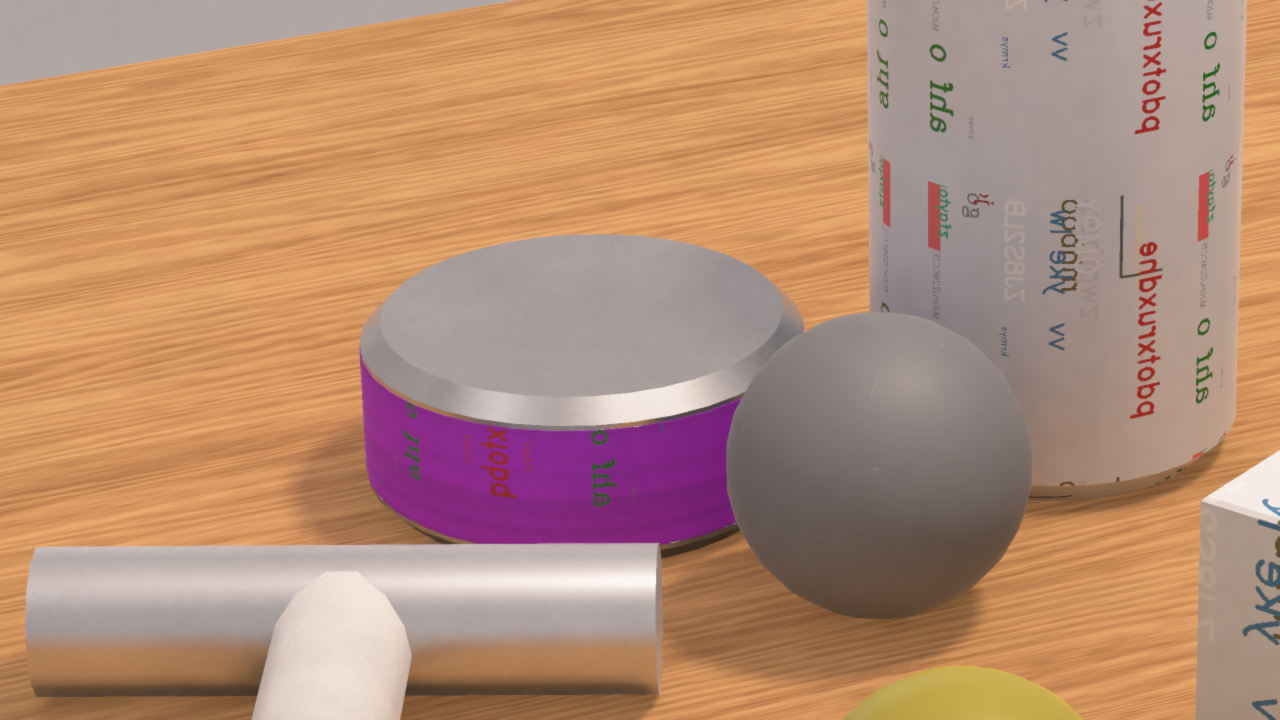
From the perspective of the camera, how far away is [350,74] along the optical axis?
1105 mm

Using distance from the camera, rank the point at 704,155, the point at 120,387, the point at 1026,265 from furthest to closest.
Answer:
the point at 704,155 > the point at 120,387 > the point at 1026,265

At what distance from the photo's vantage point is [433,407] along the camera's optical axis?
858 millimetres

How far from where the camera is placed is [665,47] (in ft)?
3.661

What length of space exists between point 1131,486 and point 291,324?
191mm

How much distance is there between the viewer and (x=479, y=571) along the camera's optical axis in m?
0.809

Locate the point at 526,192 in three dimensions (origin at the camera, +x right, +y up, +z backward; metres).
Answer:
(-0.025, 0.037, -1.035)

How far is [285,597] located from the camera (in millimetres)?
808

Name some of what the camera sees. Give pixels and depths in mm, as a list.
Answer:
- can (566, 390): 854 mm

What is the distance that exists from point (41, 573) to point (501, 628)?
0.082 metres

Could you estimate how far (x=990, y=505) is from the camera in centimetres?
81.9

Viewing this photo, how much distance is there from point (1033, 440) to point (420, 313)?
119 millimetres

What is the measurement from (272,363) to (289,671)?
7.18 inches

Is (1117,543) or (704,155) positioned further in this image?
(704,155)

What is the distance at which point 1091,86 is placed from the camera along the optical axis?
0.844 m

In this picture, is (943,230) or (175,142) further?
(175,142)

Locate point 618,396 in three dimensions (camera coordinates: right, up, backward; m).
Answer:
(-0.004, -0.007, -0.851)

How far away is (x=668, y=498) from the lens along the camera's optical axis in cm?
85.8
